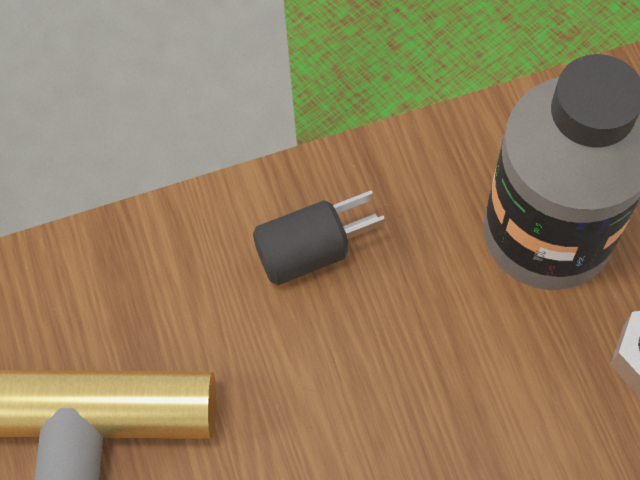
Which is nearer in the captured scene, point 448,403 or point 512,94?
point 448,403

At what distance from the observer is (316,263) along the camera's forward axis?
18.99 inches

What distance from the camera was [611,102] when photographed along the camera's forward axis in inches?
15.58

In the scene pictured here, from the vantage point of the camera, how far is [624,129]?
39.6cm

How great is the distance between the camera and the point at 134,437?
1.495 feet

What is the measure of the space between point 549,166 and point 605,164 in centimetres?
2.0

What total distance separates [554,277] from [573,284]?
1.4 centimetres

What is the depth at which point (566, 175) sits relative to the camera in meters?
0.413

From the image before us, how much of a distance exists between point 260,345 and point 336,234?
57 millimetres

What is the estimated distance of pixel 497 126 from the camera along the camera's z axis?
0.524 metres

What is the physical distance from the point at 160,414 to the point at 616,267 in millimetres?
202

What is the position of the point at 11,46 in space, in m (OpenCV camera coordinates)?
(-0.197, -0.124, 0.738)

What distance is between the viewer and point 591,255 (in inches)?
18.15

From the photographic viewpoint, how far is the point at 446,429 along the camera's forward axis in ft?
1.534

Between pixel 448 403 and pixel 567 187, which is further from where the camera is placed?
pixel 448 403

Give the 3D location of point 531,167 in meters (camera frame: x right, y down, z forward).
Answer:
(0.077, -0.026, 0.420)

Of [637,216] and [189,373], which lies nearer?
[189,373]
